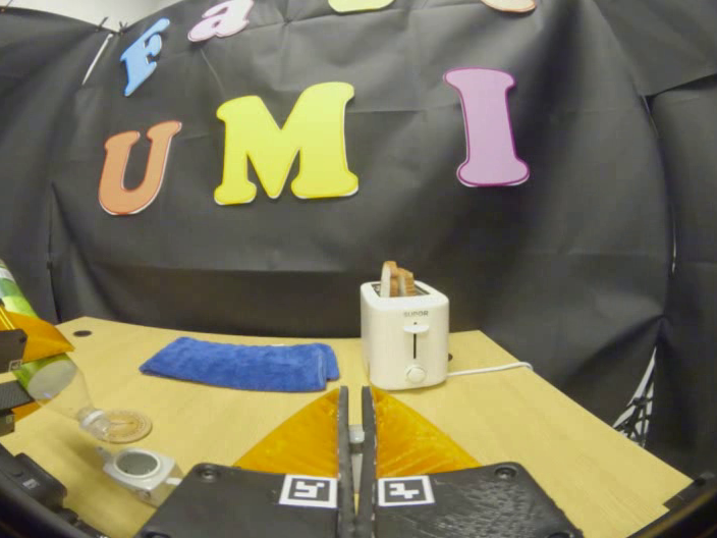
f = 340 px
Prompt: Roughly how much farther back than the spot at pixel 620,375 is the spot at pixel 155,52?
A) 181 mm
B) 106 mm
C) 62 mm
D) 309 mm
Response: A

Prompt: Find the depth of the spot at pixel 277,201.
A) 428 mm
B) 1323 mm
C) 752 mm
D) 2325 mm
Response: C

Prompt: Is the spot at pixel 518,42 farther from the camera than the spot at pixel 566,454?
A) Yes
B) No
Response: A

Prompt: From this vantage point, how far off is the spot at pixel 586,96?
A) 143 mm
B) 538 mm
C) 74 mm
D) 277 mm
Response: B

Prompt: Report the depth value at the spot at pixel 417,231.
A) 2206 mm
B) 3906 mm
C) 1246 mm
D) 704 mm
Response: D

